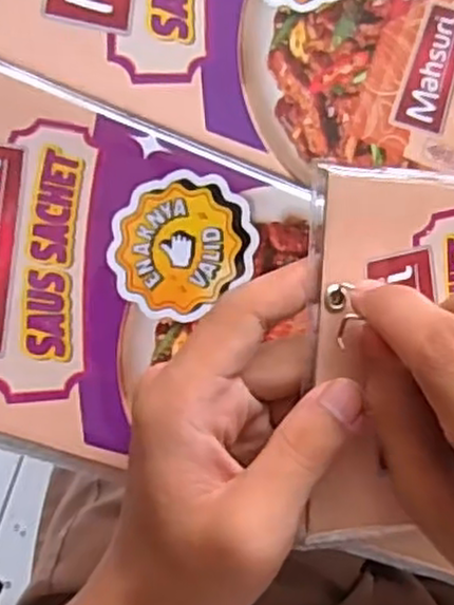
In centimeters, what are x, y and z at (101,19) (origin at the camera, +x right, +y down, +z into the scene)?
(-4.6, -10.7, 30.4)

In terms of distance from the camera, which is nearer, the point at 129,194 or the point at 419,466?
the point at 419,466

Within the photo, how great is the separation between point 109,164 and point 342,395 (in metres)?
0.124

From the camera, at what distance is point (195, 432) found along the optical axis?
239 millimetres

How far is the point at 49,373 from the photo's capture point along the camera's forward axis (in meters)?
0.301

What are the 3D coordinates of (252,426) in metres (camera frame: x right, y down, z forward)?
(0.010, 0.044, 0.268)

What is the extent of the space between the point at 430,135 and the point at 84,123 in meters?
0.138

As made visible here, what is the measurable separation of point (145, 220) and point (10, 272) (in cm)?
5.3

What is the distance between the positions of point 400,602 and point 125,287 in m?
0.242

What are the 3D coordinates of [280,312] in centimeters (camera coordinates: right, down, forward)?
(1.8, 0.3, 25.1)

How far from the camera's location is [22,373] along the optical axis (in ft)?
0.988

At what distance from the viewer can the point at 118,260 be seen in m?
0.298

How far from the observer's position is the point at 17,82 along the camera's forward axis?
0.287 m

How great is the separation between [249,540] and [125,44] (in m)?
0.193

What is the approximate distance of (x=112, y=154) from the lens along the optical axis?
0.294m

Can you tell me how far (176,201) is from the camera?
0.297 metres

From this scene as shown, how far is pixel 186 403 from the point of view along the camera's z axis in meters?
0.240

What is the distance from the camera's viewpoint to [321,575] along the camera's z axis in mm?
417

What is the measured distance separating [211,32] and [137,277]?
0.330ft
